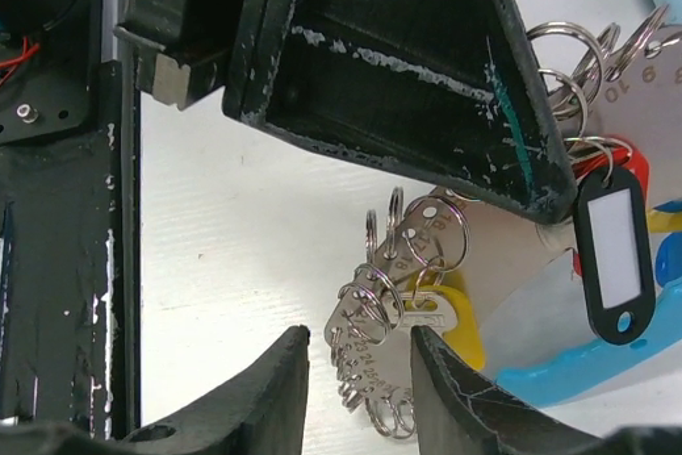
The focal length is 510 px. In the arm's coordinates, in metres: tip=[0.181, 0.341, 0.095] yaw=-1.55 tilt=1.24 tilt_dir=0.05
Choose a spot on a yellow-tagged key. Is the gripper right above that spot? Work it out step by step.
Yellow-tagged key: pixel (451, 320)
Going straight down, the gripper lands at: (368, 352)
Gap right in the image ~ 0.028 m
Gap up in the image ~ 0.006 m
Image right, in the arm's axes = (cos(yaw), sin(yaw)) = (cos(-1.55), sin(-1.55)) = (0.021, -1.000)
Image up, in the arm's axes = (-sin(yaw), cos(yaw)) = (1.000, 0.021)
Move = gap right * image right + gap up * image up = 0.028 * (0.021, -1.000) + 0.006 * (1.000, 0.021) = (0.007, -0.028) m
New position = tip + move = (0.181, 0.341) + (0.007, -0.028) = (0.188, 0.313) m
Length of the move = sqrt(0.007**2 + (-0.028)**2) = 0.029 m
Lined up (within 0.02 m)? 0.029 >= 0.02, so no
